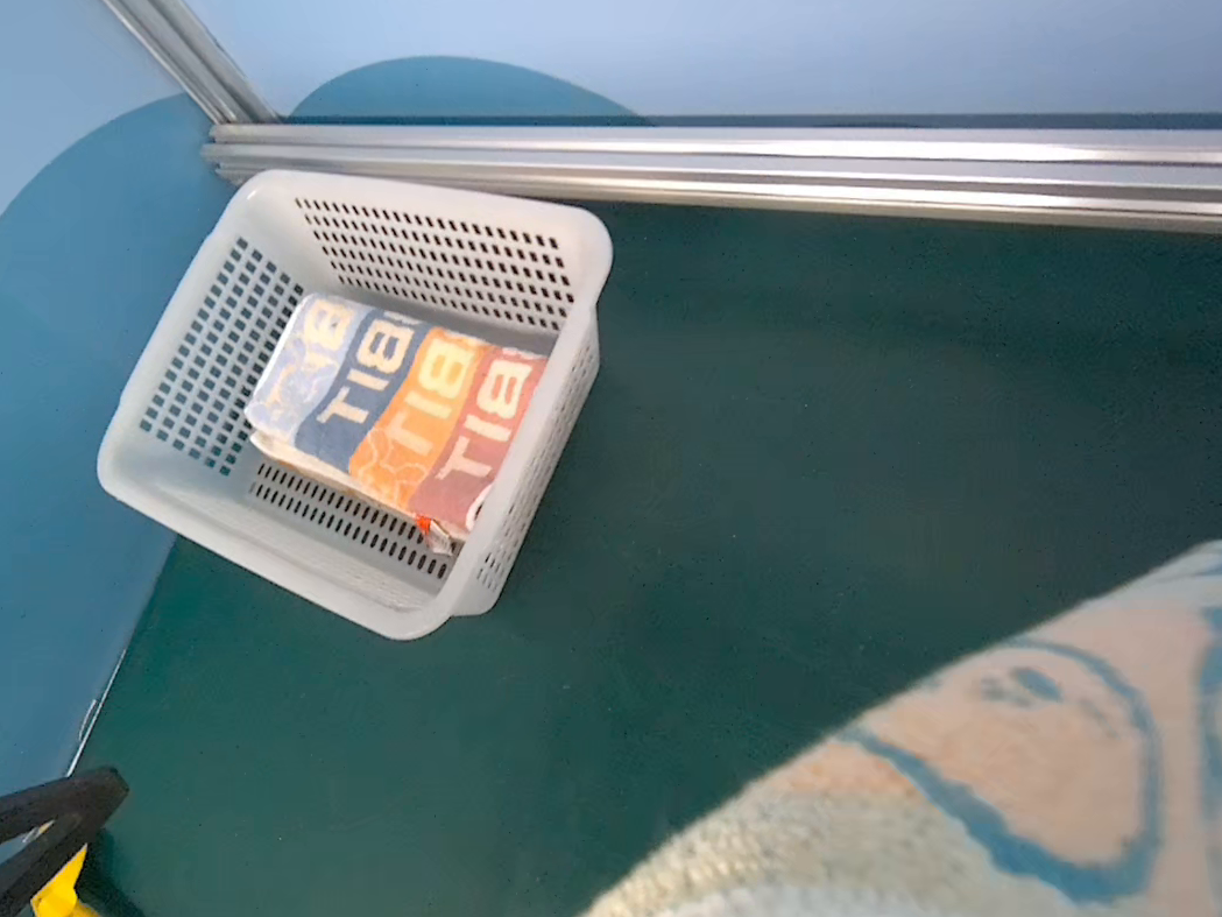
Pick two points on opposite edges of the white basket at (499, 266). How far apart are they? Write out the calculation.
Actual size ≈ 26.9 cm
Edges: (272, 582), (444, 189)
Size in the image = √((444 − 272)² + (582 − 189)²) = 429 px
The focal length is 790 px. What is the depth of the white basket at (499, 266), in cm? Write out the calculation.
Distance = focal length × actual size / size in the image = 790 × 26.9 / 429 = 49.5 cm
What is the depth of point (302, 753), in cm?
56.1
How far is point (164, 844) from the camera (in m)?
0.586
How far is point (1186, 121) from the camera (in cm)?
39.5
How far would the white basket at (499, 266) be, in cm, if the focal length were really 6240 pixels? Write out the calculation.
Distance = focal length × actual size / size in the image = 6240 × 26.9 / 429 = 391.3 cm
